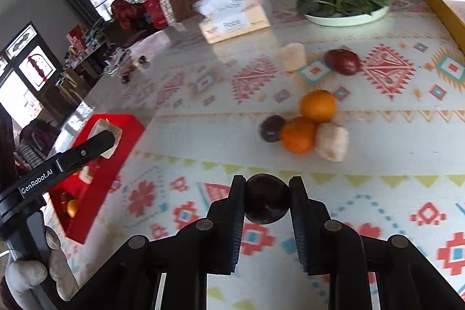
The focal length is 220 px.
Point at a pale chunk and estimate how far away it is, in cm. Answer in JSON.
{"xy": [333, 143], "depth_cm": 17.1}
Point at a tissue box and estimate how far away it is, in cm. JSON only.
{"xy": [234, 20], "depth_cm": 40.5}
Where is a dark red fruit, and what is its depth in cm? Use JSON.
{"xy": [343, 61], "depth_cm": 23.5}
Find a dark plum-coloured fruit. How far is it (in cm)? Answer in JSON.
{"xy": [267, 198], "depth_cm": 10.7}
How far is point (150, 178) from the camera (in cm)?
25.9
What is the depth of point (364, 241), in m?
0.068
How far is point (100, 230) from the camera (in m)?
0.229
